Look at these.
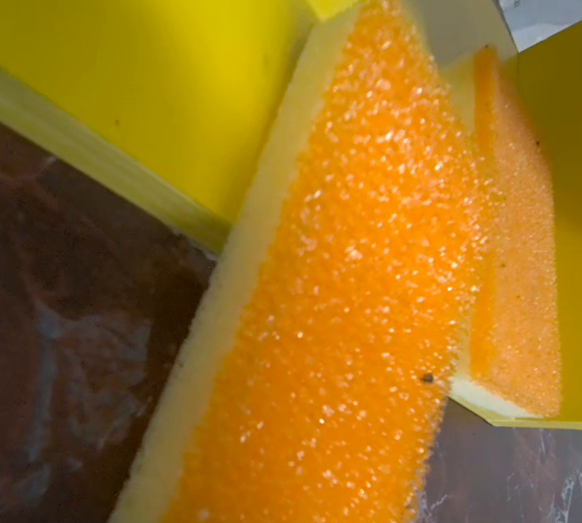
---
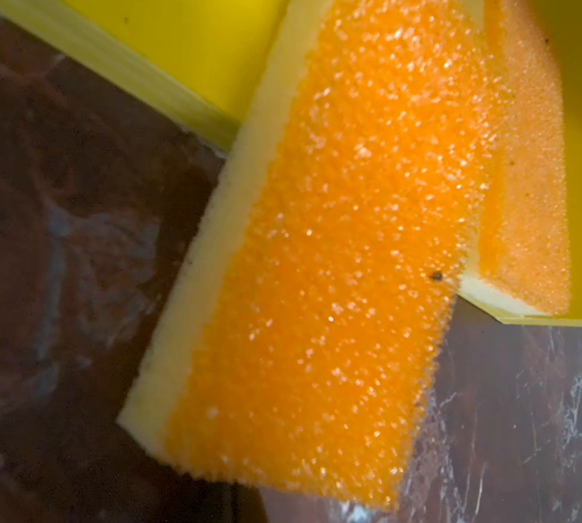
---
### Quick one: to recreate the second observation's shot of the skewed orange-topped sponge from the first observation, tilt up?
no

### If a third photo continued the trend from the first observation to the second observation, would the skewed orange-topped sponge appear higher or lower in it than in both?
higher

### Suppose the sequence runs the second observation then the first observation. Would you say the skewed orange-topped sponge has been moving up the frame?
no

